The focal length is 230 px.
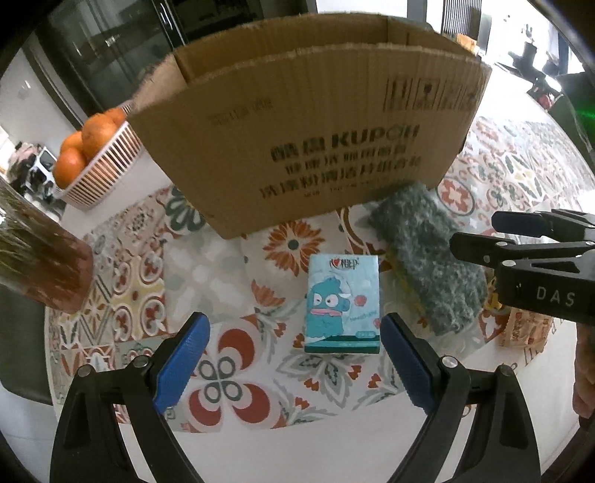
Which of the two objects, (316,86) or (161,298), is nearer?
(316,86)

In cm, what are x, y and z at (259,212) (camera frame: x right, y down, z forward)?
(-2.9, -3.3, 18.5)

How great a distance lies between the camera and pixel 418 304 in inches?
5.75

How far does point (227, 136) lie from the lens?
0.109 meters

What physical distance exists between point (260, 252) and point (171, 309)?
0.350 ft

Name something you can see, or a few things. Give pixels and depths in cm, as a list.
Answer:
- light-blue cartoon tissue pack (342, 302): 15.1 cm
- brown corrugated cardboard box (308, 123): 11.2 cm

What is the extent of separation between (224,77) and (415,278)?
0.546 ft

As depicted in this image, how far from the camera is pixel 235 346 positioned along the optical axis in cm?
17.6

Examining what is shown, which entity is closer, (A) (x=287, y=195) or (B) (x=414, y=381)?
(B) (x=414, y=381)

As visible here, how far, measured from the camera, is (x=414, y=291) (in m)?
0.146

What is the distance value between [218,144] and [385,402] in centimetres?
21.3

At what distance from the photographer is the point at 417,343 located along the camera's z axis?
78 millimetres

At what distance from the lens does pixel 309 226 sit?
20.9 centimetres

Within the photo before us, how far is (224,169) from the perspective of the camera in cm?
13.1

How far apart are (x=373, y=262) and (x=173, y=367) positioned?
142 millimetres

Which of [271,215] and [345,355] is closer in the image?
[345,355]

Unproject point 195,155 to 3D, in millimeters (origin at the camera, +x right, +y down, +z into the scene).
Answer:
(-57, -56, 114)

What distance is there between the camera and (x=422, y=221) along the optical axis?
16.8 centimetres
